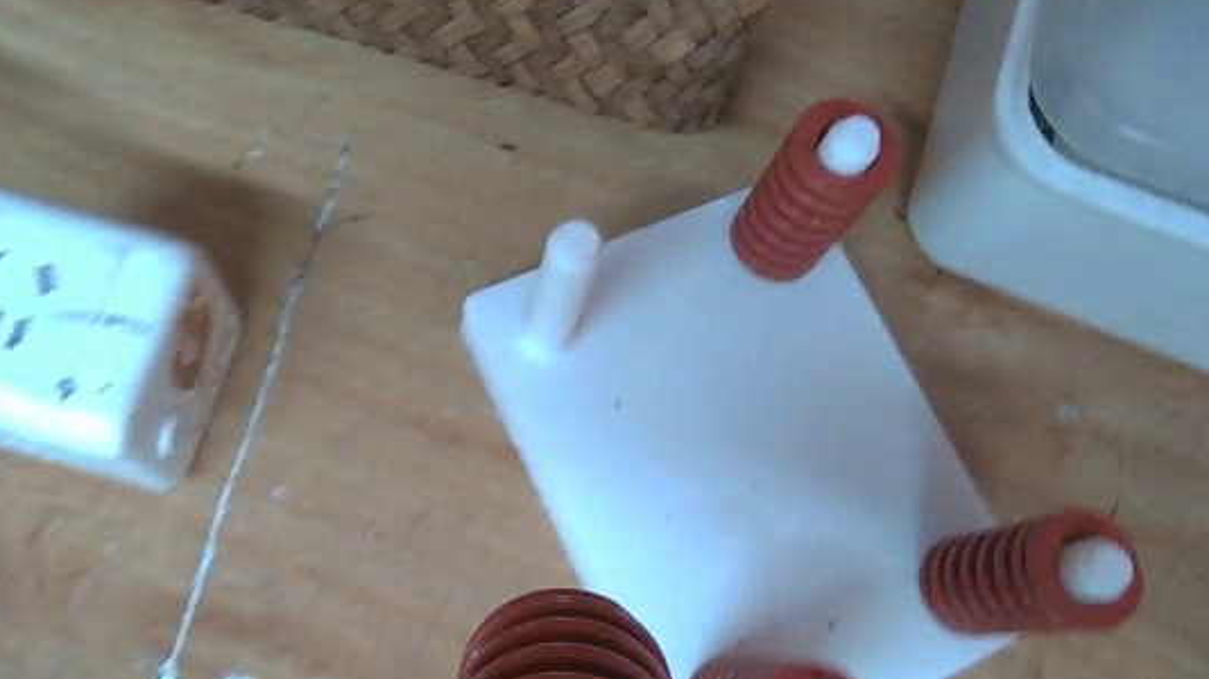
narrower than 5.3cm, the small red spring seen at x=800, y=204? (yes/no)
yes

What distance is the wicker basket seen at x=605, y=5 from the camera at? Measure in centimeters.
24.0cm

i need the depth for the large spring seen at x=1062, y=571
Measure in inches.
8.1in

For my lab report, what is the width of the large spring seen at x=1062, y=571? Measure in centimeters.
2.7cm

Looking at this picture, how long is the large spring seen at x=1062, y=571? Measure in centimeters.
5.7cm

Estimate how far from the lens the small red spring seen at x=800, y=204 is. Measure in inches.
9.4in

